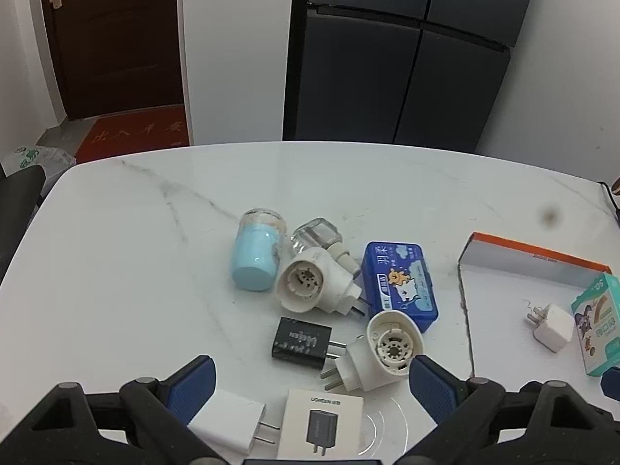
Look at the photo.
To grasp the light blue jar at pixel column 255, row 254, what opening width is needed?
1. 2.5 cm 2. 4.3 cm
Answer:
2.
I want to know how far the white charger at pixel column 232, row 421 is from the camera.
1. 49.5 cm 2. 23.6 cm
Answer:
2.
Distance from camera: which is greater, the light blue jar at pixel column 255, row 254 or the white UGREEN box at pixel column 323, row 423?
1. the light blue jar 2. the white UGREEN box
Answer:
1.
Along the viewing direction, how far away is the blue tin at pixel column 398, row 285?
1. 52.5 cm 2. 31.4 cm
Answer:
2.
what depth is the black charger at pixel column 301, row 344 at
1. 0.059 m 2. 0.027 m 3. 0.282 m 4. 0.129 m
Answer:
3.
